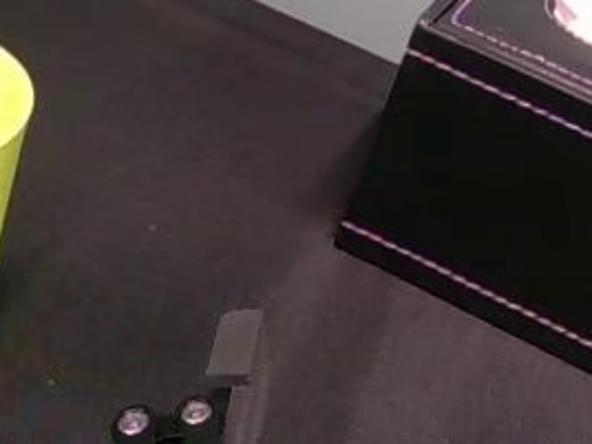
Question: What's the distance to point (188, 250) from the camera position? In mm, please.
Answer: 301

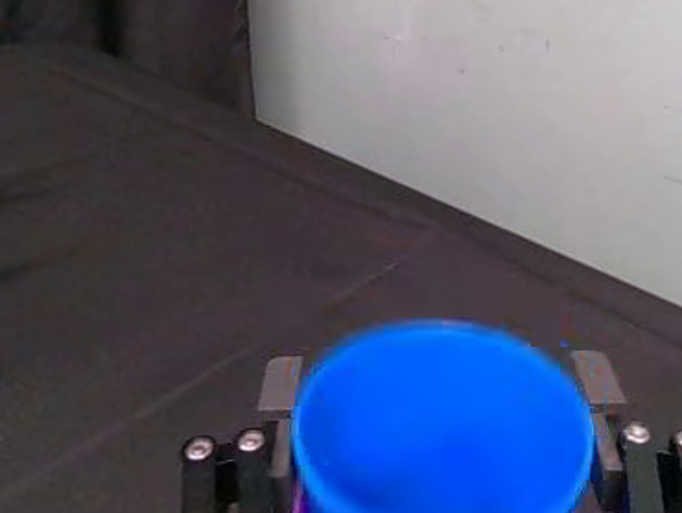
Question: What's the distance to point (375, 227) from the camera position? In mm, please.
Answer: 465

